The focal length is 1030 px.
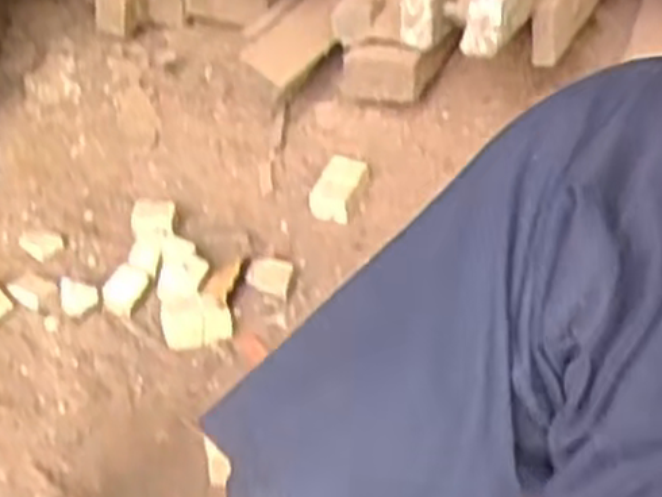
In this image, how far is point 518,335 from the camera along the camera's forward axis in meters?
0.414

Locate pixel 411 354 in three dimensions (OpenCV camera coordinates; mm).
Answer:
(34, 45, 442)

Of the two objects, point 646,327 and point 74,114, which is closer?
point 646,327

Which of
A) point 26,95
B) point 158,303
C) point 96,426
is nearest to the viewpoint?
point 96,426

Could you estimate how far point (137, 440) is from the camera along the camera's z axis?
2.653 ft

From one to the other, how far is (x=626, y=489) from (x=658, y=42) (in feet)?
3.207

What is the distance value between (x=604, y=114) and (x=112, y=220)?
721 millimetres

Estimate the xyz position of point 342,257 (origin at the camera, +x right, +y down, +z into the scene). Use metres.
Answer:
(0.011, 0.008, 1.017)

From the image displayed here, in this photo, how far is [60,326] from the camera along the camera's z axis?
0.923m

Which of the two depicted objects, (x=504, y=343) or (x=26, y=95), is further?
(x=26, y=95)

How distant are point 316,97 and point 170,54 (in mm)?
185

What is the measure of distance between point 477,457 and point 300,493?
0.077 meters

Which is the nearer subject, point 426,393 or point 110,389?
point 426,393

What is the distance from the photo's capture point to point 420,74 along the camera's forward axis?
1084 millimetres

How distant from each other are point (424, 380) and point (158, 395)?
46.3 cm

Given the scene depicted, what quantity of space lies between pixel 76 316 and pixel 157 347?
0.267ft

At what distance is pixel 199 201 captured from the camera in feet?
3.518

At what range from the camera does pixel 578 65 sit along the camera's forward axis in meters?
1.252

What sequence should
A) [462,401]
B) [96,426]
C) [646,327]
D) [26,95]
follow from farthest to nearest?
[26,95]
[96,426]
[462,401]
[646,327]

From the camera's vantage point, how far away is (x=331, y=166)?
3.439ft

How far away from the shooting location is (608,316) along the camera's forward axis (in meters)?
0.387

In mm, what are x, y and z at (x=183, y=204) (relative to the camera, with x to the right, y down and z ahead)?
(-153, -46, 1064)

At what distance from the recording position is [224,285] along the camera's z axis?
92.6 cm
